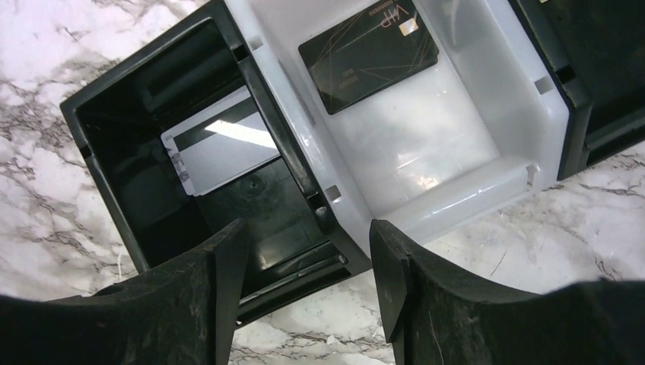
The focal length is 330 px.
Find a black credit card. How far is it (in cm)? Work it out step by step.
Position in the image: (377, 49)
Endpoints: (313, 78), (423, 24)
Span in pixels = √((423 - 313)² + (78 - 24)²) = 123 px
True span ≈ 8.6 cm
Depth = focal length · true span / span in pixels = 330 · 8.6 / 123 = 23.1 cm
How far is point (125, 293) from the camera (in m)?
0.07
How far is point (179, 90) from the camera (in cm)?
23.0
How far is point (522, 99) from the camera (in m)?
0.16
